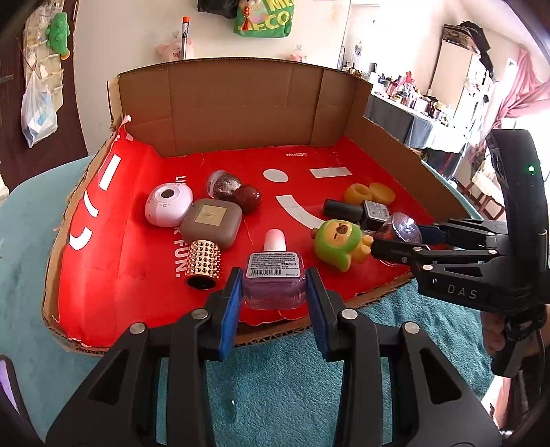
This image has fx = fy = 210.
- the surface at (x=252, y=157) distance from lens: 29.1 cm
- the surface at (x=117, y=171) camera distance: 18.3 cm
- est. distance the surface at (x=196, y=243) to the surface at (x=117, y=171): 13.9 cm
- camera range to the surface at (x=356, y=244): 15.6 cm
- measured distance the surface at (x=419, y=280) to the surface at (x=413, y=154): 18.3 cm
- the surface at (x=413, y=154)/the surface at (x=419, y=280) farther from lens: the surface at (x=413, y=154)
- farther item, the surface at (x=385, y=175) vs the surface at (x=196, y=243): the surface at (x=385, y=175)
